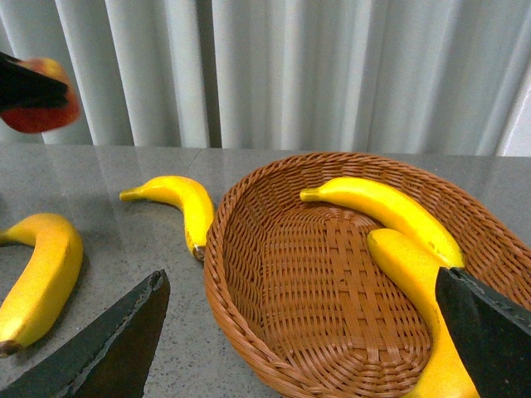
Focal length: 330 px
Q1. For alignment with the thick banana located at <377, 199>, what lateral step should the arm take? Reply in plain English.
A1. Just about 11.6 cm to the right.

Q2. If I want the jaws centered on the banana basket located at <321, 325> vertically in the wrist view, how far up or down do I go? Reply in plain English.
A2. Looks like 14.9 cm down.

Q3. Left or right of the claw is the banana basket located at <321, 325>? Reply in plain English.
A3. The banana basket located at <321, 325>? right.

Q4. Is the thick banana located at <377, 199> still farther away than 49 cm along the line the tool tip is pointing? Yes or no?
A4. no

Q5. What forward advance puts the fingertips level with the banana basket located at <321, 325>? Reply in plain English.
A5. The banana basket located at <321, 325>: 10.5 cm.

